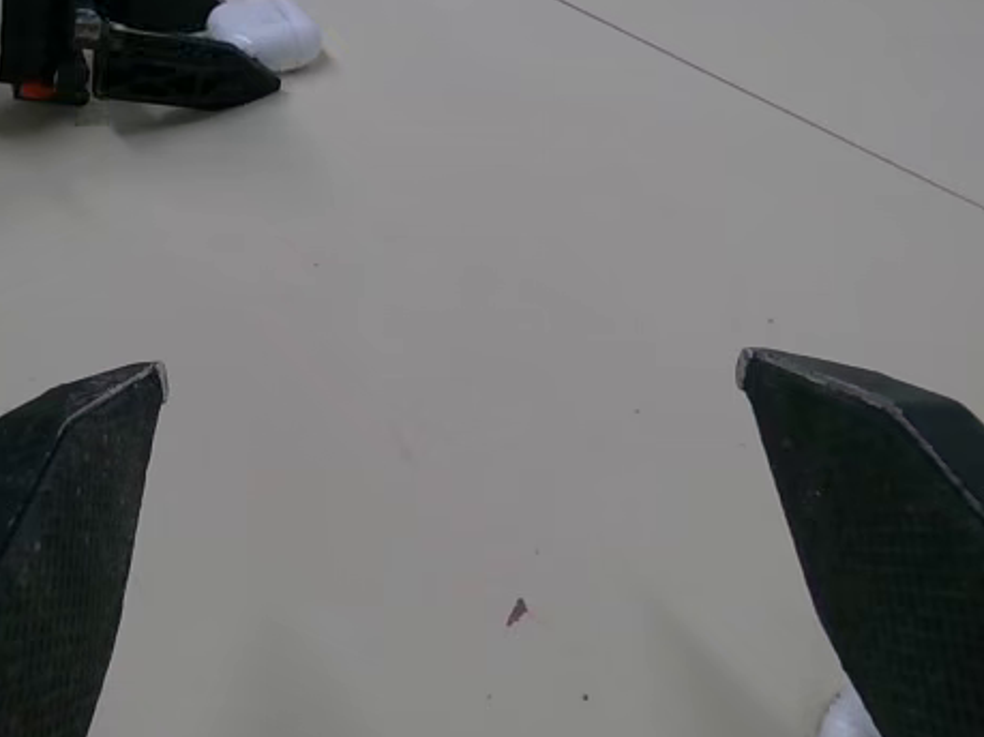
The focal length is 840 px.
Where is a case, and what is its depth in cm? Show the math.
Pixel: (266, 31)
Edges: (223, 2), (321, 56)
Span in pixels = sqrt((321 - 223)^2 + (56 - 2)^2) = 112 px
Physical span ≈ 4.8 cm
Depth = focal length * physical span / span in pixels = 840 * 4.8 / 112 = 36.0 cm
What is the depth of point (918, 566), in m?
0.070
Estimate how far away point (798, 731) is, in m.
0.154
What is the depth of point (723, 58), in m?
0.373
